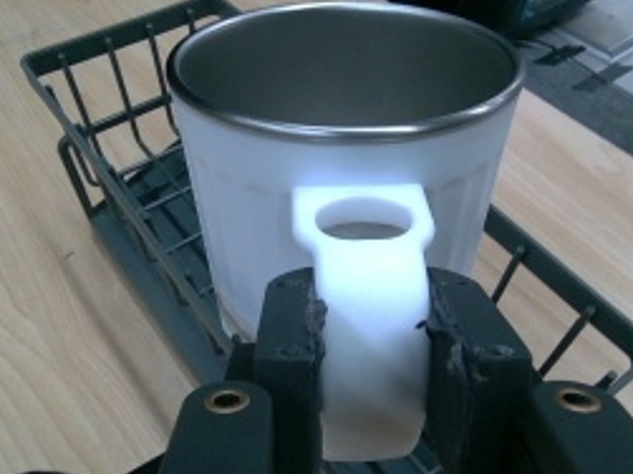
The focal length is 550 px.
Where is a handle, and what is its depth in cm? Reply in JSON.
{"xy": [359, 225], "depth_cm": 10.7}
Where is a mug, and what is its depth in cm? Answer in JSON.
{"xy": [382, 132], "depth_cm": 9.7}
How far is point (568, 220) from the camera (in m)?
0.310
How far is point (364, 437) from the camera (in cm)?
9.6
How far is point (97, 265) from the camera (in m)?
0.284
